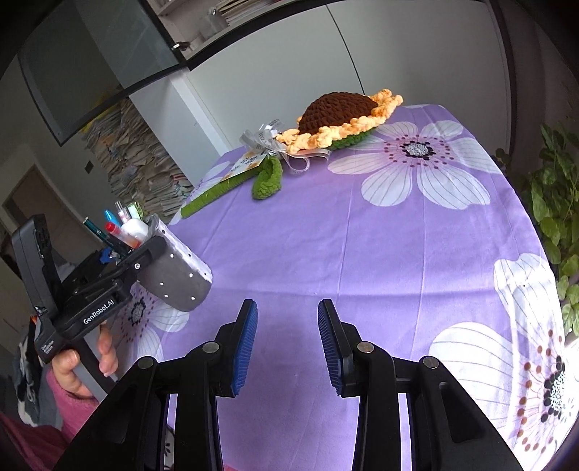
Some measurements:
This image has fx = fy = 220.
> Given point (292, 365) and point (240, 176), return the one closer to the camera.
point (292, 365)
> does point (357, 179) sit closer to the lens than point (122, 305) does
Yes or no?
No.
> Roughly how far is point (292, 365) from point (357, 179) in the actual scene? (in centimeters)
I get 22.6 centimeters.
